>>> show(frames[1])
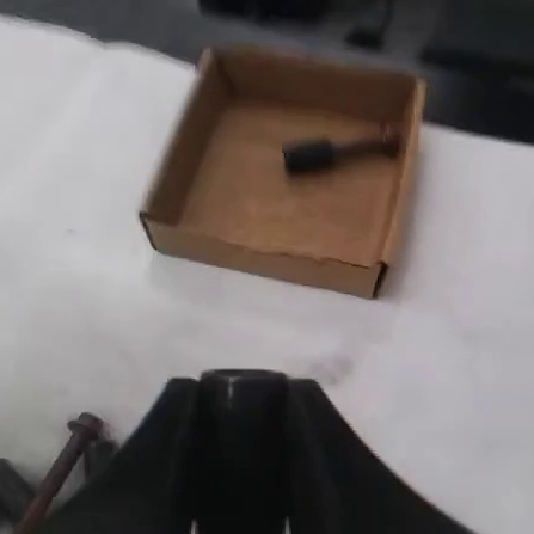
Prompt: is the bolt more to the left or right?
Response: left

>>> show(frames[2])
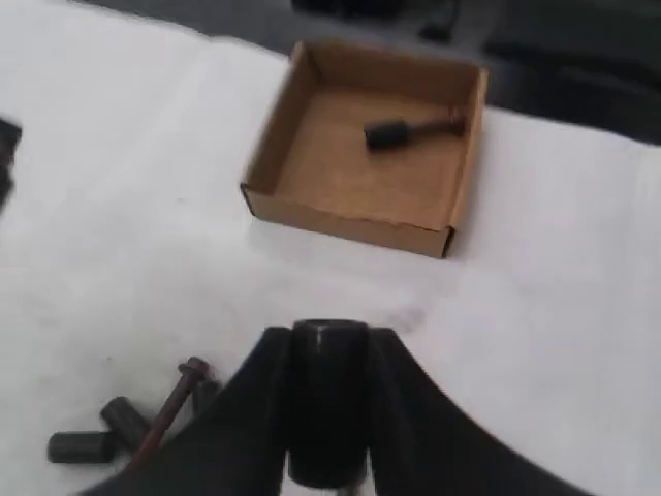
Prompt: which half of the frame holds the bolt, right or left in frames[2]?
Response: left

